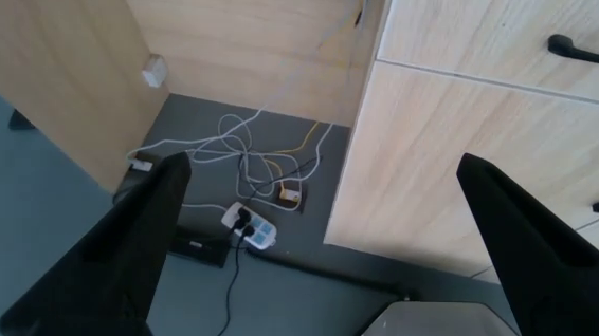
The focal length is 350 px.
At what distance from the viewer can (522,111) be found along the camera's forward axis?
16.31 inches

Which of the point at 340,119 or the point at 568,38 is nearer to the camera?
the point at 568,38

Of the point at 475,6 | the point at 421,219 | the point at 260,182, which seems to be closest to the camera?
the point at 475,6

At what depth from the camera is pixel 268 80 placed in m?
1.07

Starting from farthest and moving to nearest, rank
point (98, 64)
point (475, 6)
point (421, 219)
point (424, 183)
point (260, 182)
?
point (260, 182)
point (98, 64)
point (421, 219)
point (424, 183)
point (475, 6)

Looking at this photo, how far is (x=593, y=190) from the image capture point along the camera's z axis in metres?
0.51

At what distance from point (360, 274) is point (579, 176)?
0.60m

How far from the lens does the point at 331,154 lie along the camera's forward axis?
3.691ft

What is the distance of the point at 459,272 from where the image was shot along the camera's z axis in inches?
36.84

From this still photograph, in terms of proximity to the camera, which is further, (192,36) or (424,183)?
(192,36)

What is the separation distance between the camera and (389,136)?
1.666 feet

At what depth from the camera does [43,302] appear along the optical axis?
2.76 inches

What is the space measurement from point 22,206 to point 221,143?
0.62 metres

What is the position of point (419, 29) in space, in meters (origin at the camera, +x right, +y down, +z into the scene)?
(0.120, -0.139, 0.353)

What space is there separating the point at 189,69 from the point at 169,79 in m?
0.11

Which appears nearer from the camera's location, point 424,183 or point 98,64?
point 424,183

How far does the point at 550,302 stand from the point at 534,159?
0.48m

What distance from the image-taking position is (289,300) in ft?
3.06

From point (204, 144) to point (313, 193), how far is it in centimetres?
38.3

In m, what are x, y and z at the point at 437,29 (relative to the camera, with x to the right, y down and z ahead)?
(0.136, -0.137, 0.348)

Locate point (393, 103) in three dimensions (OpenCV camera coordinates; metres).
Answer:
(0.120, -0.083, 0.449)

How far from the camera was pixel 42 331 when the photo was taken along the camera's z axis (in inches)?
2.57

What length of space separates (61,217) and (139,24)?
23.80 inches
